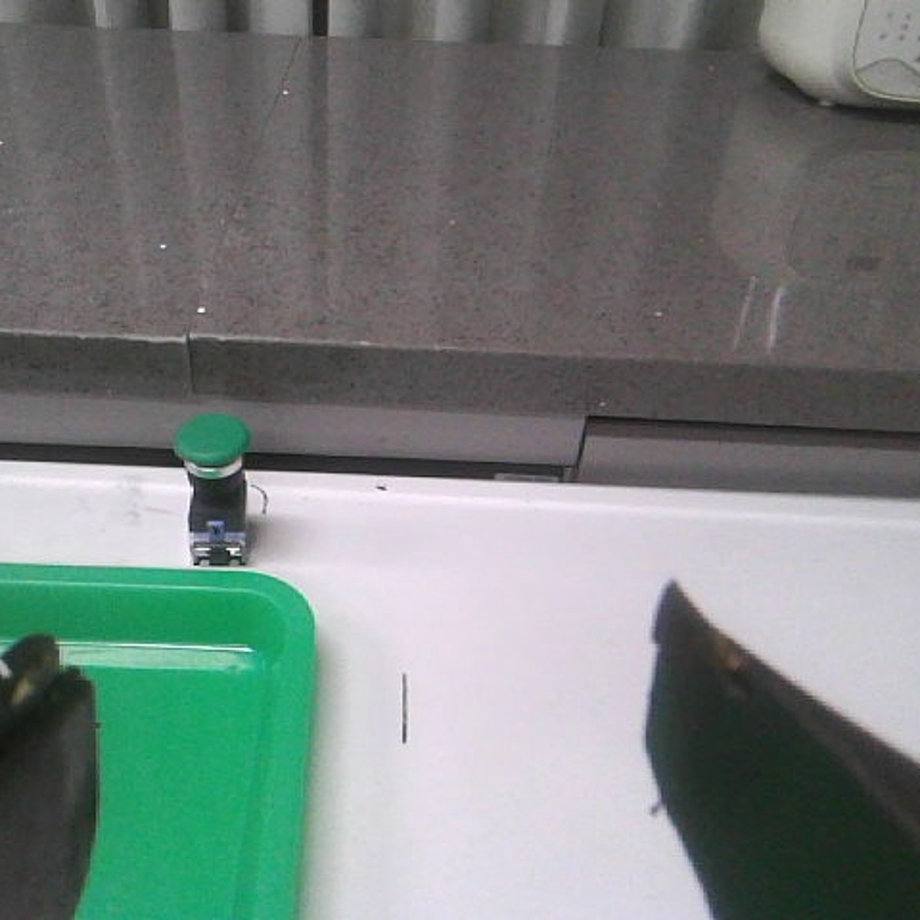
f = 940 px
teleop check: sideways distance from claw to the green cap seen at (x=211, y=439)? -> left by 7.3 cm
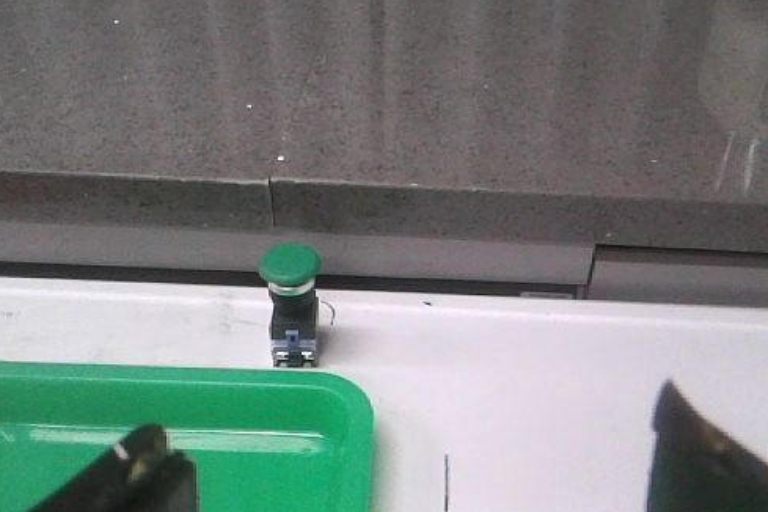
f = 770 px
teleop check: sideways distance from claw to the green cap seen at (x=291, y=264)? -> left by 7.3 cm
